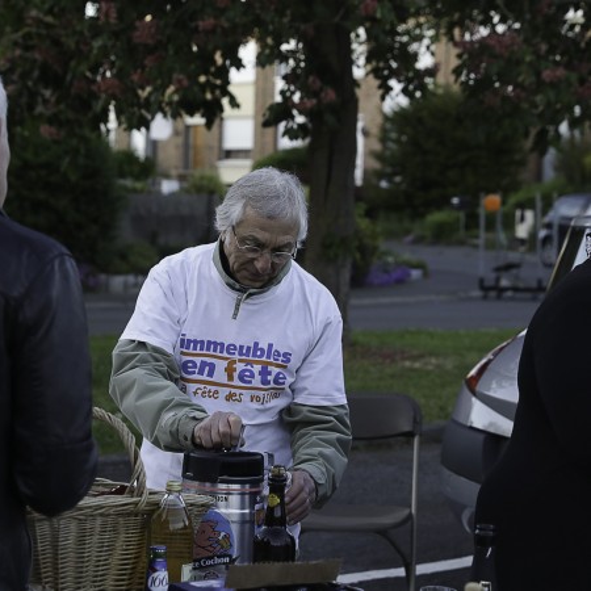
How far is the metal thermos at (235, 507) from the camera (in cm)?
347.3
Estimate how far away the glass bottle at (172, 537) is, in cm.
327.5
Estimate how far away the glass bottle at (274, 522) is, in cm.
352.0
